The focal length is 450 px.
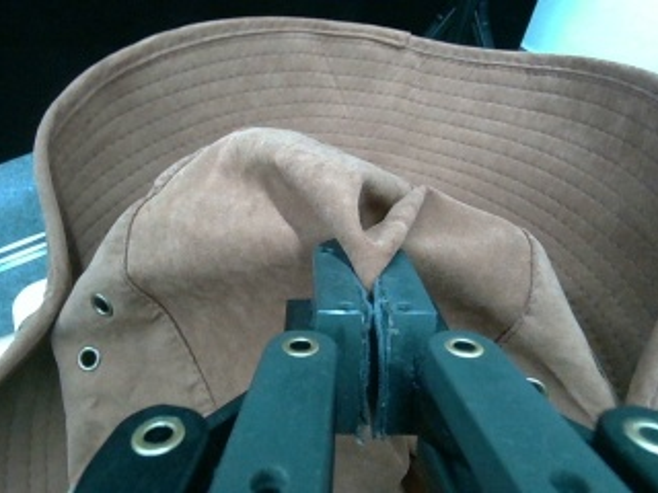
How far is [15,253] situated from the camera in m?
1.211

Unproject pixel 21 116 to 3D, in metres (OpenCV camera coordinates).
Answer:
(-0.831, -0.353, 1.176)

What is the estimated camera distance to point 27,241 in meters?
1.232

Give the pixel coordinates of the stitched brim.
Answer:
(457, 93)

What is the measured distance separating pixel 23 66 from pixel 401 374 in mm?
1344

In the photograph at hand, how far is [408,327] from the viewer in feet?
0.256

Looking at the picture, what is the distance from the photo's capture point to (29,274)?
46.13 inches

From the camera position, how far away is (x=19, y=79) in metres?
1.097

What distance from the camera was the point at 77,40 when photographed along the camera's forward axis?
3.540 feet

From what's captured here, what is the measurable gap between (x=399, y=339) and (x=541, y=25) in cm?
179.8

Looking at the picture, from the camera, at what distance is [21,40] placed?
102.9 cm

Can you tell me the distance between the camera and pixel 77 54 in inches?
43.49

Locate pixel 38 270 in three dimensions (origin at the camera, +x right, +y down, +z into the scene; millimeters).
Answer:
(-787, 64, 1180)
